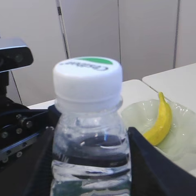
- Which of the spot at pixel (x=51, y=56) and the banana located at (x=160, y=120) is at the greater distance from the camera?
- The spot at pixel (x=51, y=56), it's more distant.
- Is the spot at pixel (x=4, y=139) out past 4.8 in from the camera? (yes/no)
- yes
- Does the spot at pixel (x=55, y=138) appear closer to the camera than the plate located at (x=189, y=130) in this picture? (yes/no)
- yes
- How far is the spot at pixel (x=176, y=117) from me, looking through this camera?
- Somewhere near 60.7 cm.
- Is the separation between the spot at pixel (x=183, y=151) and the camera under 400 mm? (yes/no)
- no
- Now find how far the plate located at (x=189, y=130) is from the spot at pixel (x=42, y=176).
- 55.6 cm
